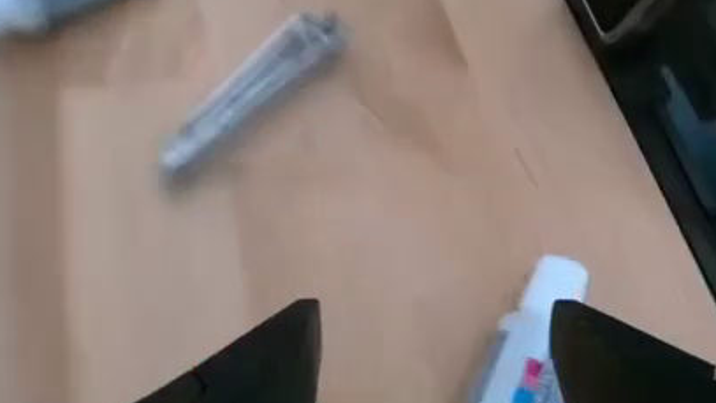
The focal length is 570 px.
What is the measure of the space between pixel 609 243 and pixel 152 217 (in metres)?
0.15

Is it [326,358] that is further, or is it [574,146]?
[574,146]

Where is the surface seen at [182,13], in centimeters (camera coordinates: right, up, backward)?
(-6.2, 6.6, -20.7)

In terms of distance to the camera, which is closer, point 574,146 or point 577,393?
point 577,393

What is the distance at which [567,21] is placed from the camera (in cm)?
23.8

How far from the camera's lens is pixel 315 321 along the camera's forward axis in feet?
0.34

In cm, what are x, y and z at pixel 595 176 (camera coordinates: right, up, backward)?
(8.6, 0.9, -20.2)

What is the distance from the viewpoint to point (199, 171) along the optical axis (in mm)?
179

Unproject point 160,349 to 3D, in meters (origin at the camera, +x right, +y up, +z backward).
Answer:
(-0.052, -0.040, -0.153)

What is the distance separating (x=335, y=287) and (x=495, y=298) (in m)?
0.05

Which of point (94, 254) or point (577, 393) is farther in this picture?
point (94, 254)

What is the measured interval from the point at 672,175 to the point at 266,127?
148 mm

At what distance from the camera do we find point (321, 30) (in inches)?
7.86

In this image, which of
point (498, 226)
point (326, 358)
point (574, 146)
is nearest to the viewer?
point (326, 358)

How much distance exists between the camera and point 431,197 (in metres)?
0.19

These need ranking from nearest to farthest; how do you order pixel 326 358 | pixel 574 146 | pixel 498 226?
pixel 326 358 → pixel 498 226 → pixel 574 146

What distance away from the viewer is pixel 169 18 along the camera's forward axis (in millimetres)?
206

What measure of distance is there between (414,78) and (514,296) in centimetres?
8.7

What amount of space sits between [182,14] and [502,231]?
0.441ft

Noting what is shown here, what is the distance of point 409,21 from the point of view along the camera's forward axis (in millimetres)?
223

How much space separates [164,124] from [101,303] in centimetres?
6.0

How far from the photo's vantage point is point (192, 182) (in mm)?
177

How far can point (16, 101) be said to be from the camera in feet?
0.59
